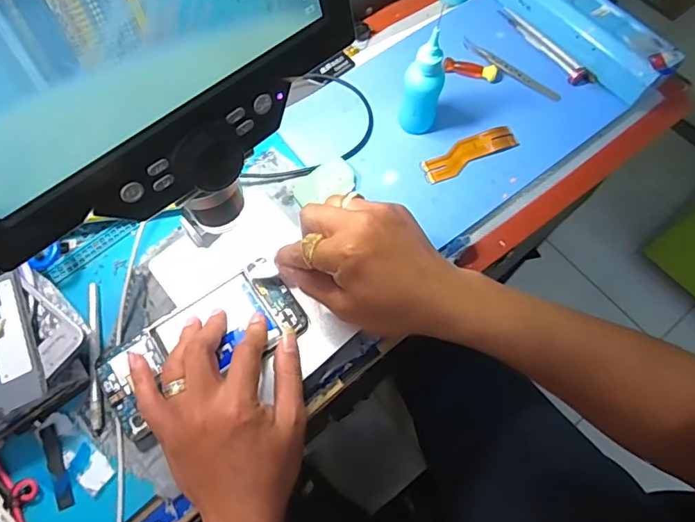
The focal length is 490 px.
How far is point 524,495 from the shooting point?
59.3 cm

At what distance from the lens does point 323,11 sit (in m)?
0.21

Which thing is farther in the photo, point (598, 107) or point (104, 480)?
point (598, 107)

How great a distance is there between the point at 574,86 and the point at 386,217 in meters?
0.29

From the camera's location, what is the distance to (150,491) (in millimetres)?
381

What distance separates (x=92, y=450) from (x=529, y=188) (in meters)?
0.44

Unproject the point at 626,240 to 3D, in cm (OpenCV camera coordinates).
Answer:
(72.2, -5.6, 130.4)

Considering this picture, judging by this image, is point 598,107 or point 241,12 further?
point 598,107

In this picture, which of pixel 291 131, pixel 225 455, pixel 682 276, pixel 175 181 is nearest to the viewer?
pixel 175 181

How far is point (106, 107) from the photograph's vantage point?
176mm

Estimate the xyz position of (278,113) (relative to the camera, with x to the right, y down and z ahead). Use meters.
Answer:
(-0.033, -0.071, 0.231)

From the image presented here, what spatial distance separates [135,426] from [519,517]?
43.6 centimetres

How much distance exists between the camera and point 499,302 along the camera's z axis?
36.3cm

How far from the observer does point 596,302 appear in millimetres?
1300

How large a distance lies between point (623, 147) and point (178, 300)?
18.40 inches

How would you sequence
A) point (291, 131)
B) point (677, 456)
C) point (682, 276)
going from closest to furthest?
point (677, 456), point (291, 131), point (682, 276)

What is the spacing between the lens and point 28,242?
18.6 centimetres

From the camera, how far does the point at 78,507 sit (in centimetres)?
37.5

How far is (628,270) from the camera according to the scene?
1.29m

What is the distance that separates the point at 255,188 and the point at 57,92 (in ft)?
0.99

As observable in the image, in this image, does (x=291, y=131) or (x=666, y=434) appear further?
(x=291, y=131)

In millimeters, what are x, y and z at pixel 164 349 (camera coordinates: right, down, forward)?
(-146, 69, 396)

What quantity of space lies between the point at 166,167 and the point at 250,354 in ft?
0.60
